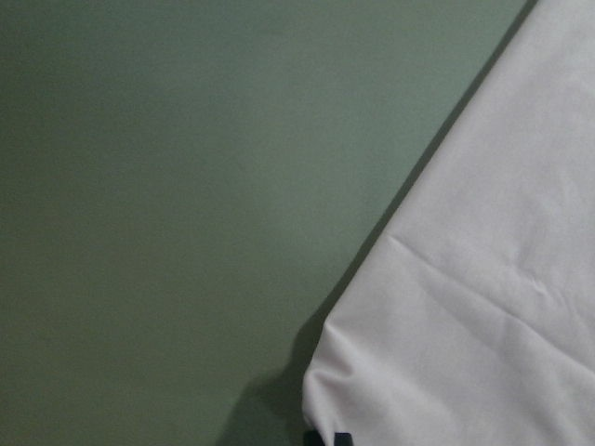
### How far is pixel [5, 83] from where the picture was taken in centimeters?
19.0 centimeters

### Taking 8.4 centimeters as the threshold, is pixel [39, 74] beyond it from the camera? Yes or no?
yes

### what is distance between pixel [5, 83] and pixel [353, 159]
Report lengths in centimeters.
15.8 centimeters

### How distant is pixel [30, 255] from pixel [403, 147] in centimeters?
17.0 centimeters

### Is pixel [159, 88] more distant from the camera than 30 centimeters? Yes or no?
no

